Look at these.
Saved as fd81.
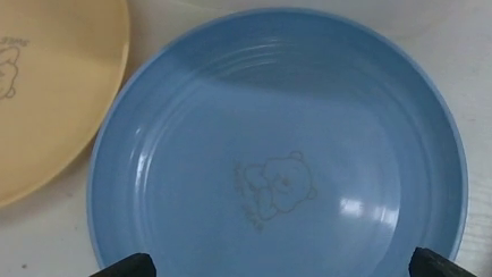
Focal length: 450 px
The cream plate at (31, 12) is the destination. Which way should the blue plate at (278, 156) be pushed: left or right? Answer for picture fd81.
left

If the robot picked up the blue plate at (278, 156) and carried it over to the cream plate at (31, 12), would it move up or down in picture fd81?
up

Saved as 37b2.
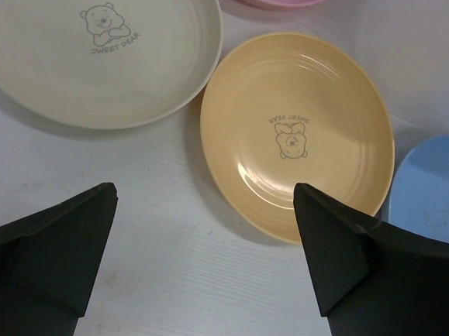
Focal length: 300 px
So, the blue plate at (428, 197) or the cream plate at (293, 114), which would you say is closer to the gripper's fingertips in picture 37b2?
cream plate

